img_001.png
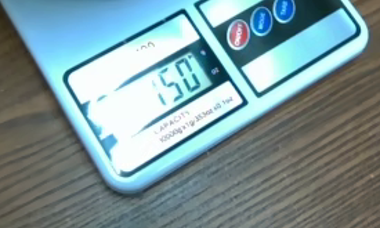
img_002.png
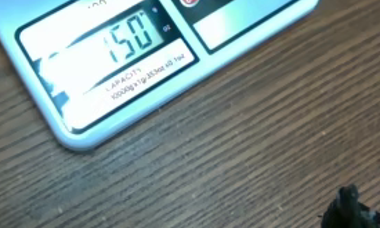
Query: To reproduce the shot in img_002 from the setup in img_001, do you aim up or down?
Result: down
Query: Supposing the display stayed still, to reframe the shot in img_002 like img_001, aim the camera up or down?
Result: up
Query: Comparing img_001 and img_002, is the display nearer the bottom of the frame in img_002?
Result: no
